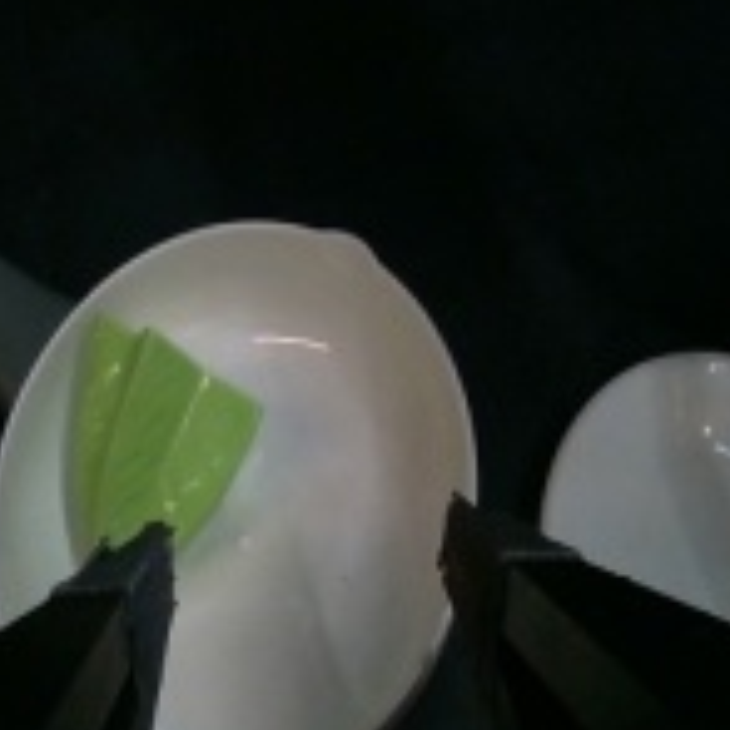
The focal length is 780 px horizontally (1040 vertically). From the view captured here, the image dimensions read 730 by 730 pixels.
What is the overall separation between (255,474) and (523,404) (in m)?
0.08

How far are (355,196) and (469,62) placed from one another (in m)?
0.06

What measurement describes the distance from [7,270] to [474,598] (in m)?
0.18

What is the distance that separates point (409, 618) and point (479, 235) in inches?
4.14

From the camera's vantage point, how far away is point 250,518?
218 millimetres

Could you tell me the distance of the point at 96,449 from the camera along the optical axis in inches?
8.33

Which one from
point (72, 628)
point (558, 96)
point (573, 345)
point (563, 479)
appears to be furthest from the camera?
point (558, 96)

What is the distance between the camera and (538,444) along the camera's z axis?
0.762ft

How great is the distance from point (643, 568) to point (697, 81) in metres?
0.14

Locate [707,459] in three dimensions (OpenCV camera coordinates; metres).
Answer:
(0.094, 0.020, 0.226)

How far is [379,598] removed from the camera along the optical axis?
20.5cm

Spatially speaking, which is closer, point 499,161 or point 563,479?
point 563,479

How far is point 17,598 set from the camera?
18.8 centimetres

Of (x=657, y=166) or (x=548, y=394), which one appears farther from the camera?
(x=657, y=166)

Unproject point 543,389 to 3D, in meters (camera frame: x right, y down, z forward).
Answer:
(0.052, 0.006, 0.240)

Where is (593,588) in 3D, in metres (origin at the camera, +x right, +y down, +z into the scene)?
(0.031, 0.023, 0.109)

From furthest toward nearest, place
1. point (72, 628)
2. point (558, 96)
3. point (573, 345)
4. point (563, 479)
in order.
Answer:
point (558, 96) > point (573, 345) > point (563, 479) > point (72, 628)

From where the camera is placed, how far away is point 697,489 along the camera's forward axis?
0.22 metres

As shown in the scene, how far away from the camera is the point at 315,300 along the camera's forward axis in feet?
0.76

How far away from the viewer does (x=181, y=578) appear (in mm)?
211

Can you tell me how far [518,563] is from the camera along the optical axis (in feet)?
0.38

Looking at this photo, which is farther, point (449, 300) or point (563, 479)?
point (449, 300)

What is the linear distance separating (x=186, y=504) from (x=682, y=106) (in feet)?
0.65
